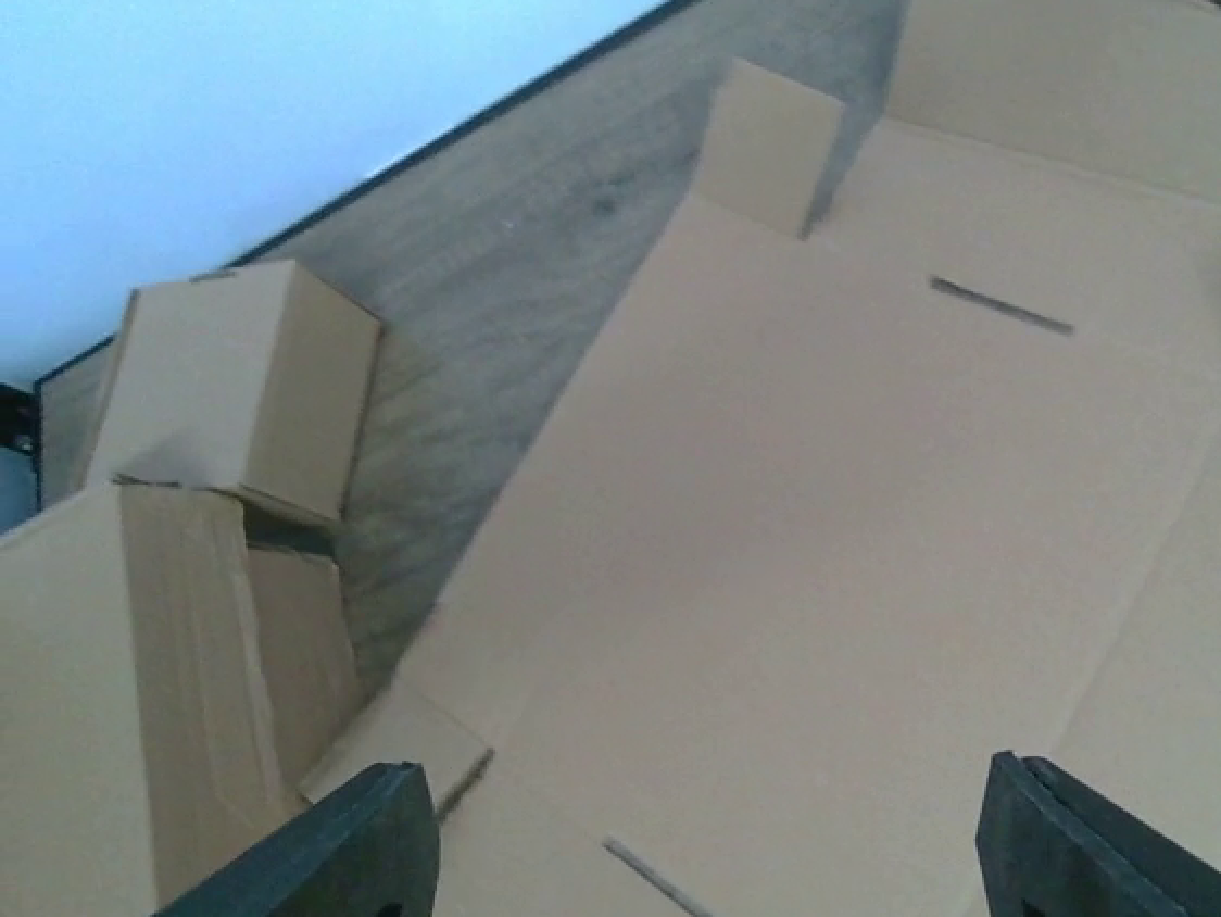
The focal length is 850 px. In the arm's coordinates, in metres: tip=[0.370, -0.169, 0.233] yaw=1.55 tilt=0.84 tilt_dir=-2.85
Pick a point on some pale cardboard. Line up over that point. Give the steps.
Pale cardboard: at (1185, 98)
Spot straight below the gripper: (918, 806)
Offset right in the image ~ 0.127 m
Offset up in the image ~ 0.257 m
Image right, in the arm's axes = (cos(yaw), sin(yaw)) = (cos(1.55), sin(1.55)) = (0.021, 1.000)
Image up, in the arm's axes = (-sin(yaw), cos(yaw)) = (-1.000, 0.021)
Move = offset right * image right + offset up * image up = 0.127 * (0.021, 1.000) + 0.257 * (-1.000, 0.021) = (-0.254, 0.132) m
Goal = tip + move = (0.370, -0.169) + (-0.254, 0.132) = (0.116, -0.037) m
Distance to move = sqrt((-0.254)**2 + 0.132**2) = 0.286 m
Lined up before the move (within 0.02 m)? 0.286 >= 0.02, so no
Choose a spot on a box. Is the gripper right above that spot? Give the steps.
Box: at (240, 377)
Spot straight below the gripper: (918, 806)
Offset right in the image ~ -0.273 m
Offset up in the image ~ 0.182 m
Image right, in the arm's axes = (cos(yaw), sin(yaw)) = (cos(1.55), sin(1.55)) = (0.021, 1.000)
Image up, in the arm's axes = (-sin(yaw), cos(yaw)) = (-1.000, 0.021)
Move = offset right * image right + offset up * image up = -0.273 * (0.021, 1.000) + 0.182 * (-1.000, 0.021) = (-0.188, -0.269) m
Goal = tip + move = (0.370, -0.169) + (-0.188, -0.269) = (0.182, -0.438) m
Distance to move = sqrt((-0.188)**2 + (-0.269)**2) = 0.328 m
Lined up (within 0.02 m)? 0.328 >= 0.02, so no
